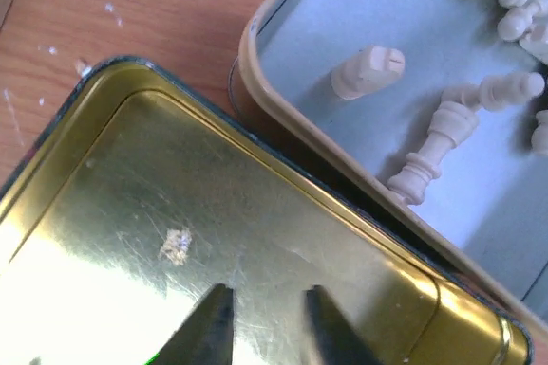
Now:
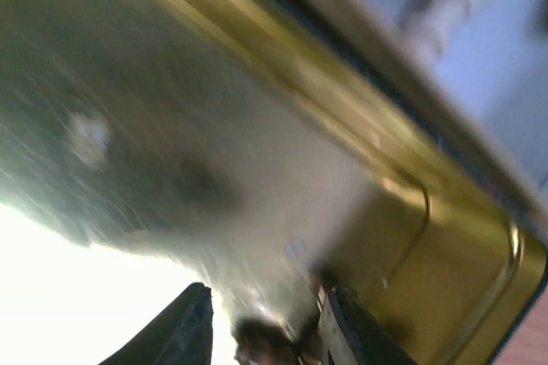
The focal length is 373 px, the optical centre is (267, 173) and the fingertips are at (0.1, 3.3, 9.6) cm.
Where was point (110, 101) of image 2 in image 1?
[195, 220]
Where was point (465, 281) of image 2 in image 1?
[470, 360]
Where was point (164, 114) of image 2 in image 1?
[230, 225]
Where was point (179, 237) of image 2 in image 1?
[237, 316]
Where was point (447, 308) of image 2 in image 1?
out of view
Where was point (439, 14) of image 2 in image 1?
[431, 151]
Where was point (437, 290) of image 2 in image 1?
out of view
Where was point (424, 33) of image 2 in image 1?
[420, 168]
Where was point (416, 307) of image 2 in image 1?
out of view
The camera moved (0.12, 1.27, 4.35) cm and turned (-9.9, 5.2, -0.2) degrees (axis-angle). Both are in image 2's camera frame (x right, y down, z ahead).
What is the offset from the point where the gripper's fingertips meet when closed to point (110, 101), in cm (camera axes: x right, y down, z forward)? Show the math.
In image 1: (195, 220)
Lens distortion: small
Corrected for the turn = (195, 220) rotated by (9.9, -5.2, 0.2) degrees = (160, 155)
Shift in y = 155 - 101 = 54 px
Pixels from centre = 155 - 173 = -18 px
Depth = (focal length * move down - pixels from centre * move ahead) / shift = (373 * 1.27 - (-18) * 4.35) / 54 = (473.71 - (-78.3)) / 54 = 552.01 / 54 = 10.2 cm
Right of the camera = (x - centre x) * depth / focal length = (110 - 267) * 10.2 / 373 = -4.3 cm
Down from the camera = (y - centre y) * depth / focal length = (101 - 173) * 10.2 / 373 = -2.0 cm
From the fingertips = (right, down, depth) - fingertips = (-4.3, -2.0, 10.2) - (0.1, 3.3, 9.6) = (-4.4, -5.3, 0.6) cm
If I closed now, would that point be between the fingertips? no
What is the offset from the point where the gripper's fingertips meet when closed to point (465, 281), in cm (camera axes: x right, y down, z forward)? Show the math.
In image 1: (470, 360)
Lens distortion: small
Corrected for the turn = (470, 360) rotated by (9.9, -5.2, 0.2) degrees = (416, 280)
Shift in x = 416 - 465 = -49 px
Pixels from centre = 416 - 267 = 149 px
Depth = (focal length * move right - pixels from centre * move ahead) / shift = (373 * 0.12 - 149 * 4.35) / (-49) = (44.76 - 648.15) / (-49) = -603.39 / (-49) = 12.3 cm
Right of the camera = (x - centre x) * depth / focal length = (465 - 267) * 12.3 / 373 = 6.5 cm
Down from the camera = (y - centre y) * depth / focal length = (281 - 173) * 12.3 / 373 = 3.6 cm
From the fingertips = (right, down, depth) - fingertips = (6.5, 3.6, 12.3) - (0.1, 3.3, 9.6) = (6.4, 0.3, 2.7) cm
If I closed now, would that point be between the fingertips? no
